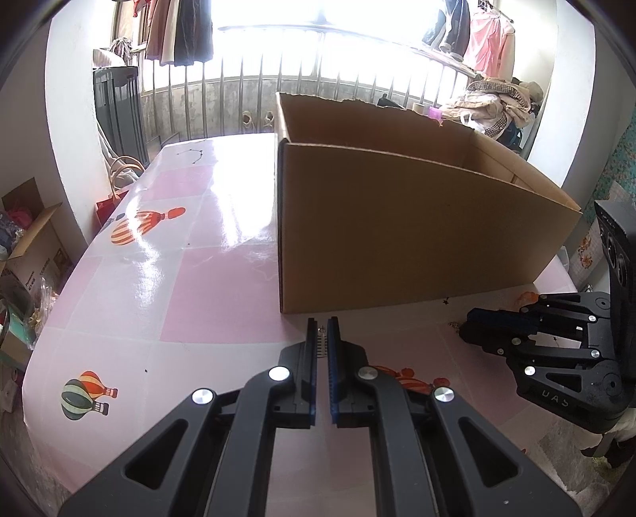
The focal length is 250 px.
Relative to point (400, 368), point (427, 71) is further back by 1243 millimeters.
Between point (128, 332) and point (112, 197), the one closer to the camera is point (128, 332).
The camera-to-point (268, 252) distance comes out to 198 millimeters.
